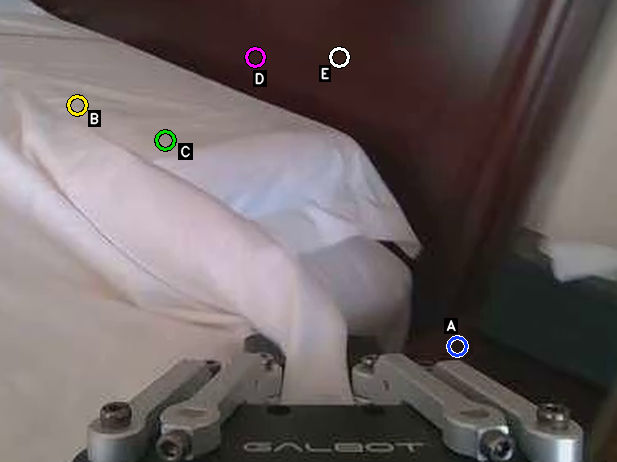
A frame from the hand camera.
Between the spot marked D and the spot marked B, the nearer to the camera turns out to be the spot marked B.
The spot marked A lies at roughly 57.4 centimeters from the camera.
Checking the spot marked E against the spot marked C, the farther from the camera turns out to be the spot marked E.
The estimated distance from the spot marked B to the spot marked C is 11.4 centimeters.
